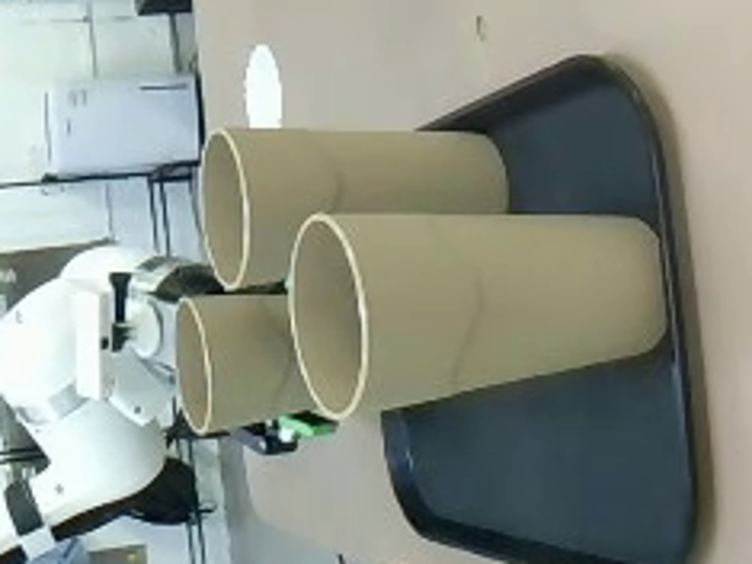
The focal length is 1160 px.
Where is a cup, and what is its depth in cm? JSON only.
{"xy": [270, 181], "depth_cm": 57.1}
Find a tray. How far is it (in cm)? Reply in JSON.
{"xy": [561, 472], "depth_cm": 62.1}
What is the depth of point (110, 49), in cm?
436.9
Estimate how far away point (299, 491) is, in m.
1.06
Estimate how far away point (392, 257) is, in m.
0.45
